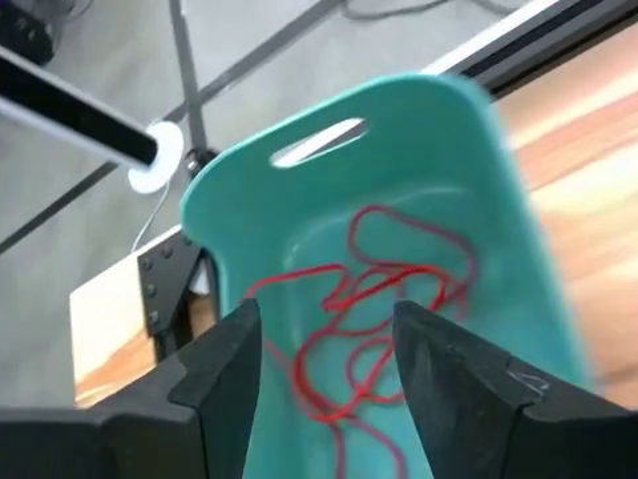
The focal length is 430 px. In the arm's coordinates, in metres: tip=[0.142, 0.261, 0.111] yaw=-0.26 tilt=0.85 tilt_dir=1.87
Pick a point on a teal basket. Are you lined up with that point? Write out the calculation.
Teal basket: at (428, 165)
Spot straight below the gripper: (440, 354)
Gap right in the image ≈ 0.010 m, ignoring height (the point only appears left of the landing spot because of the viewpoint)
Gap up in the image ≈ 0.086 m
Image right, in the arm's axes = (cos(yaw), sin(yaw)) = (cos(-0.26), sin(-0.26)) = (0.966, -0.257)
Image up, in the arm's axes = (-sin(yaw), cos(yaw)) = (0.257, 0.966)
Move = gap right × image right + gap up × image up = 0.010 × (0.966, -0.257) + 0.086 × (0.257, 0.966) = (0.032, 0.081) m
Target = tip + move = (0.142, 0.261) + (0.032, 0.081) = (0.174, 0.342) m
Length of the move = √(0.032² + 0.081²) = 0.087 m
Lined up (within 0.02 m)? 0.087 ≥ 0.02, so no
